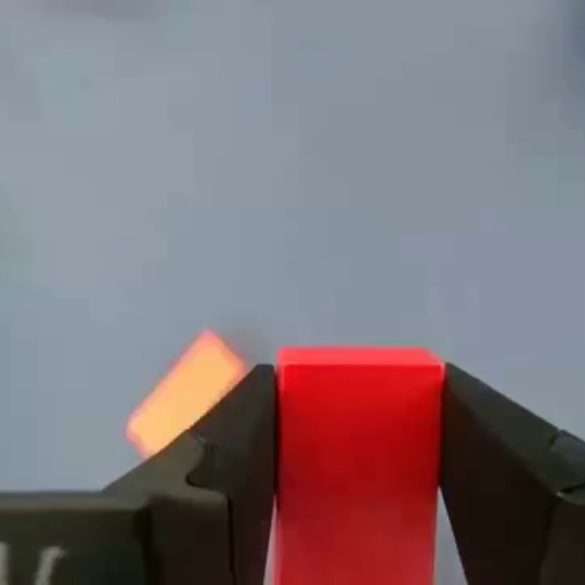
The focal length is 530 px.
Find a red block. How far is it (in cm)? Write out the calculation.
Pixel: (359, 395)
Edge pixels: (280, 465), (437, 468)
Span in the image = √((437 − 280)² + (468 − 465)²) = 157 px
Physical span ≈ 2.7 cm
Distance = focal length × physical span / span in the image = 530 × 2.7 / 157 = 9.1 cm
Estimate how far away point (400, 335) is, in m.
0.244
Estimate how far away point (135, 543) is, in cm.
3.6
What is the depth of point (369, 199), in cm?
27.4
